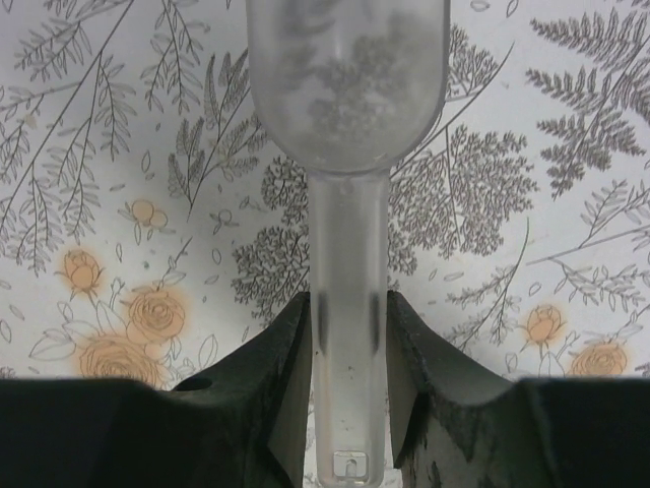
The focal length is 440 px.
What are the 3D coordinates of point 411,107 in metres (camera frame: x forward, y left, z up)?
(0.105, -0.021, 0.033)

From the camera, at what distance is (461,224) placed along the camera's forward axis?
0.630ft

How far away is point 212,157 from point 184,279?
60 mm

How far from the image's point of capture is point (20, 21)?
178mm

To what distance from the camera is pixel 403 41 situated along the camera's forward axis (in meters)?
0.100

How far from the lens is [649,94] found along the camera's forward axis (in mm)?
169

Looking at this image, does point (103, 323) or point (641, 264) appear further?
point (103, 323)

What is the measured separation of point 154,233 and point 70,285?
0.052 meters

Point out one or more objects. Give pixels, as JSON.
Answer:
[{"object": "clear scoop", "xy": [348, 92]}]

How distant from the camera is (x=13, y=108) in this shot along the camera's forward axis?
0.189 m

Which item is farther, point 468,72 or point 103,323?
point 103,323

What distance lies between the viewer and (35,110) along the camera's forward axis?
189mm

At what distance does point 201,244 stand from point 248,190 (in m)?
0.034

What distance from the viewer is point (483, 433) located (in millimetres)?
44

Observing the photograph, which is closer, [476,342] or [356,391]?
[356,391]

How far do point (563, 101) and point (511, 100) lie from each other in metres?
0.021

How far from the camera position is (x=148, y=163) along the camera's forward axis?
19.3 cm

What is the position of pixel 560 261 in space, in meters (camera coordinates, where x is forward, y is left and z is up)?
(0.195, -0.108, -0.008)
